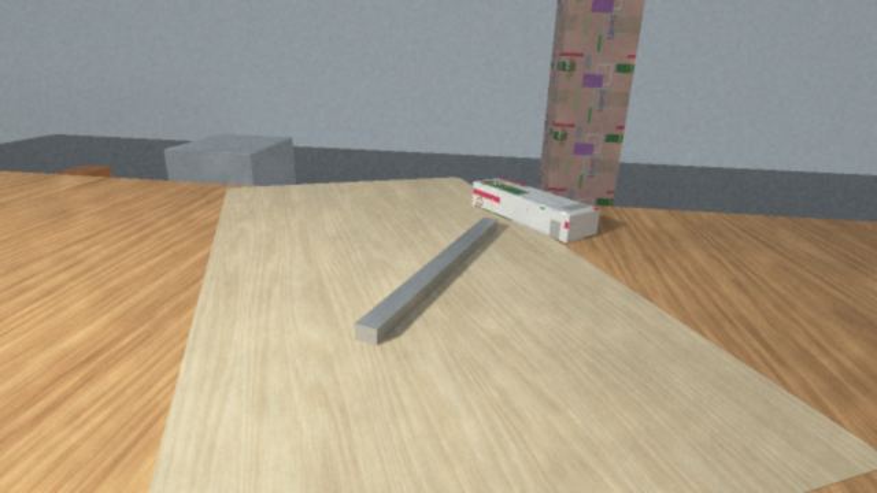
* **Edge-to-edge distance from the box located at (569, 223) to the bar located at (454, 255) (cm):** 2.4
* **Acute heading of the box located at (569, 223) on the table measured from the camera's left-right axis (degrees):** 56
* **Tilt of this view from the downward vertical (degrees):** 69
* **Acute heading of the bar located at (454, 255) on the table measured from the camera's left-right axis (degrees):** 66
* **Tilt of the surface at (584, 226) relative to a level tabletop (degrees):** 90
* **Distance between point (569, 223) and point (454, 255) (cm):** 9.9
